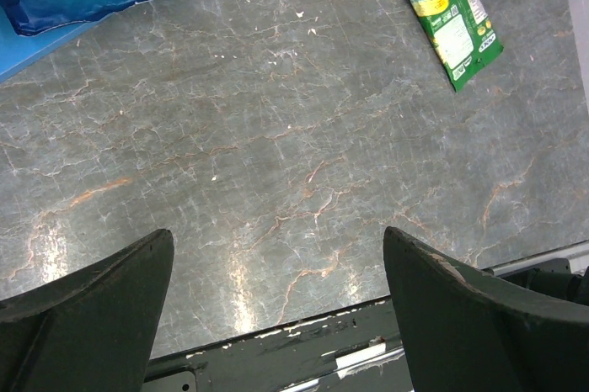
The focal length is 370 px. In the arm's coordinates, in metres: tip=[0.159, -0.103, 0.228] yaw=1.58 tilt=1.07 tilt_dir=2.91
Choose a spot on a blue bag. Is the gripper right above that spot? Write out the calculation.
Blue bag: pixel (40, 8)
Where the gripper would land: (187, 240)
Error right in the picture ≈ -0.124 m
Error up in the picture ≈ 0.177 m
Picture right, in the arm's axes = (cos(yaw), sin(yaw)) = (cos(1.58), sin(1.58)) = (-0.009, 1.000)
Picture up, in the arm's axes = (-sin(yaw), cos(yaw)) = (-1.000, -0.009)
Move = error right × picture right + error up × picture up = -0.124 × (-0.009, 1.000) + 0.177 × (-1.000, -0.009) = (-0.176, -0.126) m
New position = tip + move = (0.159, -0.103) + (-0.176, -0.126) = (-0.017, -0.229) m
Distance to move = √((-0.176)² + (-0.126)²) = 0.216 m
Lined up (within 0.02 m)? 0.216 ≥ 0.02, so no
